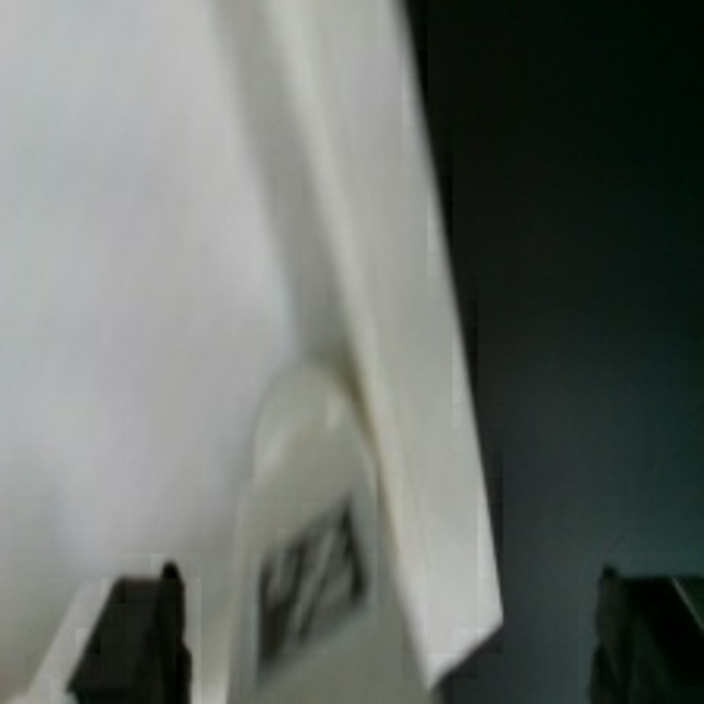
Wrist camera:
<question>Depth check: is point x=306, y=161 in front of point x=337, y=608 from the camera's point of view?</question>
<answer>No.</answer>
<question>is point x=284, y=303 closer than 22 cm to the camera</question>
<answer>Yes.</answer>
<question>For this image, determine the depth of point x=29, y=187.</question>
<answer>~13.1 cm.</answer>
<question>Tell me the distance from the viewpoint to point x=350, y=29.</question>
<answer>~11.9 cm.</answer>
